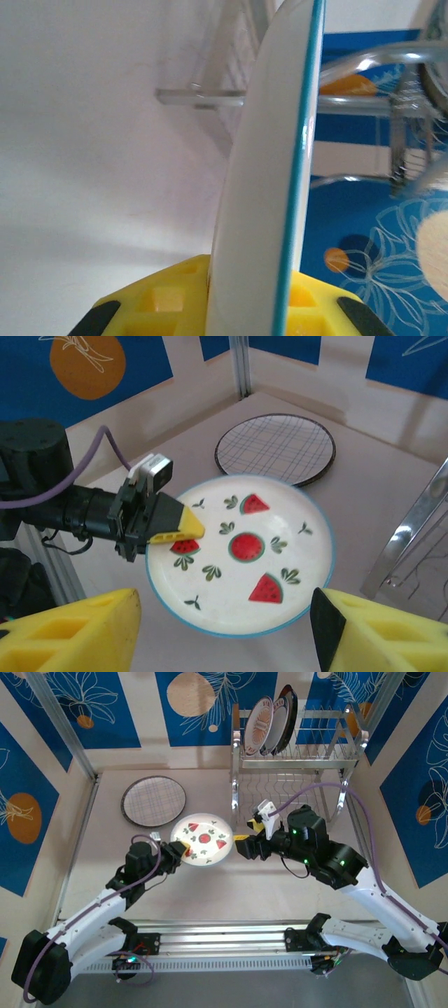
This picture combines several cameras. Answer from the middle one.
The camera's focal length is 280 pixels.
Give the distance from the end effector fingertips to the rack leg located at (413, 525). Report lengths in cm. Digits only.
29.6
